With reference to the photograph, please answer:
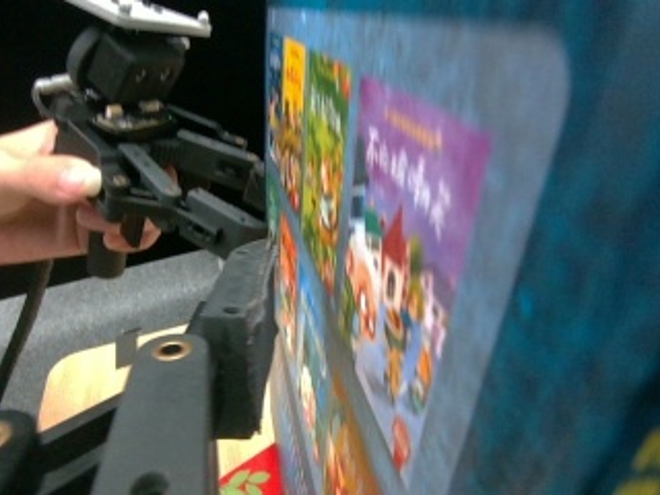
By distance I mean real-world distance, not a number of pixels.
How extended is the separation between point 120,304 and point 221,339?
5.104 ft

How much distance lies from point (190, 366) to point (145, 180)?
15.4cm

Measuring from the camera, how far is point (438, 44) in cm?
6.2

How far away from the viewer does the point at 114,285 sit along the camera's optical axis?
5.131ft

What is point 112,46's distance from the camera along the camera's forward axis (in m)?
0.207

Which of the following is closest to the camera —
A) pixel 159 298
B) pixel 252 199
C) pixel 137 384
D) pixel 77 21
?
pixel 137 384

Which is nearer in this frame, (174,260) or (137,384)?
(137,384)

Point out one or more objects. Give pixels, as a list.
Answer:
- cover (411, 269)

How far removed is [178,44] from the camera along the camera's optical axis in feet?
0.775

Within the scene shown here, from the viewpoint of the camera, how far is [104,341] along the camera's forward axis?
1.317 meters

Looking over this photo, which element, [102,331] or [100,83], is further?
[102,331]

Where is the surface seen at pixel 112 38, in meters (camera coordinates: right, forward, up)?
(-0.103, 0.206, 0.099)

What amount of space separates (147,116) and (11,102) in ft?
3.611

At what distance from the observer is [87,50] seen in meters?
0.212

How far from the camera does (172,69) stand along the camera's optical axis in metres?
0.237

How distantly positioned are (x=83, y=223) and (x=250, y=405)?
8.45 inches

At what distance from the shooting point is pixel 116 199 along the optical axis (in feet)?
0.619

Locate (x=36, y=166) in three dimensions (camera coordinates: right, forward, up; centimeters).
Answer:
(-13.8, 20.3, 3.8)
